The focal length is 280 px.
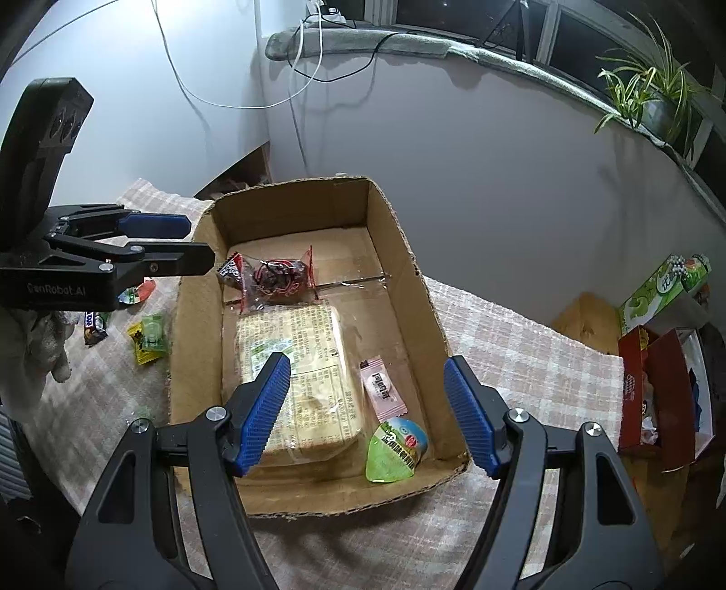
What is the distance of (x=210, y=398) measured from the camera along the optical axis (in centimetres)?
17.3

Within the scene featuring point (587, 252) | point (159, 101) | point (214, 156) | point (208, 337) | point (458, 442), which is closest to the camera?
point (458, 442)

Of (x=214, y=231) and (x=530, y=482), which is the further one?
(x=214, y=231)

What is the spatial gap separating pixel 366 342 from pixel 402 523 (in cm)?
14.9

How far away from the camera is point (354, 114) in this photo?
542 mm

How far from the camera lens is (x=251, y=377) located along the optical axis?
168mm

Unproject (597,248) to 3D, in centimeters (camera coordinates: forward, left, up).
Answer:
(47.9, -54.2, 8.8)

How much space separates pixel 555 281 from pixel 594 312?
144 millimetres

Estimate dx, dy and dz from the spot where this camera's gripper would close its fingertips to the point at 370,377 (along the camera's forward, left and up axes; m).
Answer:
(0.073, -0.003, -0.032)

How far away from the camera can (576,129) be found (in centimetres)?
34.0

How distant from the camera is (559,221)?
49.5 cm

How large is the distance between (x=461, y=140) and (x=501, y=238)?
0.252 meters

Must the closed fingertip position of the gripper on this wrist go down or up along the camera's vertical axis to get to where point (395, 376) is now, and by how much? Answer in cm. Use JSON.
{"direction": "down", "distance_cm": 3.3}

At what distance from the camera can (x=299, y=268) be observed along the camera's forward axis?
8.62 inches

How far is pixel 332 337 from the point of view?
7.19 inches

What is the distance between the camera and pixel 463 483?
161 mm

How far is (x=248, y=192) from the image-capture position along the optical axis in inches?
9.47

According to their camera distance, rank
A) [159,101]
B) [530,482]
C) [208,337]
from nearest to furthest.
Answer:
[530,482]
[208,337]
[159,101]

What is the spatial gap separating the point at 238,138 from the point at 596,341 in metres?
1.020

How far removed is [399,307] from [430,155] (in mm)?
446

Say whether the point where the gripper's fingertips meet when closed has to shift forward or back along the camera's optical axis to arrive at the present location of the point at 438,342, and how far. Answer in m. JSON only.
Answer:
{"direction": "forward", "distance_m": 0.040}

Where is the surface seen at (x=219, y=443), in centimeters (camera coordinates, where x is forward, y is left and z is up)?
(6.2, 4.1, -4.4)

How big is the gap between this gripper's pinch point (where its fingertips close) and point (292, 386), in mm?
64

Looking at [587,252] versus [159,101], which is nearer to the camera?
[159,101]

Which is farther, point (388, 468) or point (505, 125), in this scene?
point (505, 125)

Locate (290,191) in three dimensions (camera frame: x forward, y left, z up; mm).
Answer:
(254, 72, 92)

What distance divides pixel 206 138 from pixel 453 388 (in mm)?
679
